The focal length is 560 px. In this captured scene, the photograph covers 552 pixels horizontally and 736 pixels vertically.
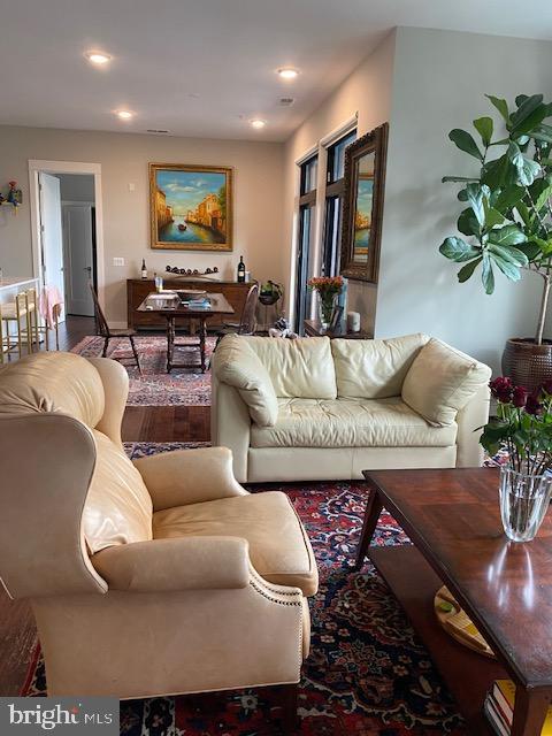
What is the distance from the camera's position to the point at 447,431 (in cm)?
320

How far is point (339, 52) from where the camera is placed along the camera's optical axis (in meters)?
4.49

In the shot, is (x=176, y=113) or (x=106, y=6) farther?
(x=176, y=113)

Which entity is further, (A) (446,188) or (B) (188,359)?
(B) (188,359)

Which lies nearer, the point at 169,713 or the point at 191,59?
the point at 169,713

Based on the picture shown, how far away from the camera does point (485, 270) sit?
144 inches

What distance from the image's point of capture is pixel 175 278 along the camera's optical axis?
27.8ft

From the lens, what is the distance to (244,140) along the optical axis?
8.38 meters

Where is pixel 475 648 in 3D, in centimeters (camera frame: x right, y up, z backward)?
(62, -87, -174)

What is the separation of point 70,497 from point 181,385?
163 inches

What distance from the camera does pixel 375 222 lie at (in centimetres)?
428

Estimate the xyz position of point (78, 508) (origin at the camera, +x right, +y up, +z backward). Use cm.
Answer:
(-46, -33, -131)

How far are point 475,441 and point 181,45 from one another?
3.71 m

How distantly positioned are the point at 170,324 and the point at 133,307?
2.58 metres

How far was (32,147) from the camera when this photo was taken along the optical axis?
26.0ft

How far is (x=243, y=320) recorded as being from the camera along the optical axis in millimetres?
6125

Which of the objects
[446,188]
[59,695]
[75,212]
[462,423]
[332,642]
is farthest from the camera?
[75,212]

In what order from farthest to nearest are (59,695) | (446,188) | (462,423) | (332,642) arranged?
(446,188), (462,423), (332,642), (59,695)

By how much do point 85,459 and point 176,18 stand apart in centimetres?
370

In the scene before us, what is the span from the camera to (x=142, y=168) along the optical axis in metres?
8.25

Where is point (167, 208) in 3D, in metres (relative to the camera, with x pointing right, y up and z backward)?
(-1.64, 2.40, -8.41)

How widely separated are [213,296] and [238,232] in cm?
227

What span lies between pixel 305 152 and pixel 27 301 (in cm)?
373
